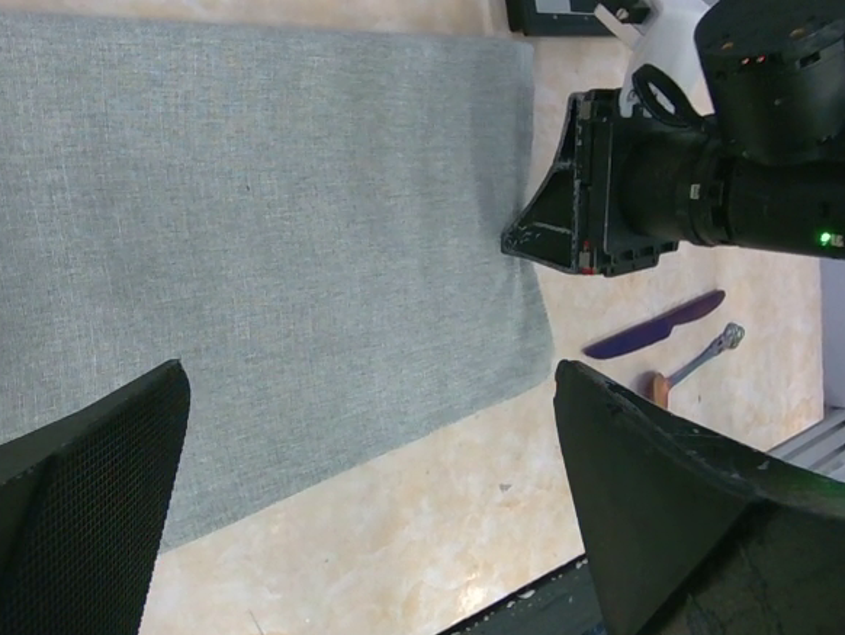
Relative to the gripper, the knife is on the right.
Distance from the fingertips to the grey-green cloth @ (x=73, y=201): 7.6 in.
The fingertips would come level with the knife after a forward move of 9.3 in.
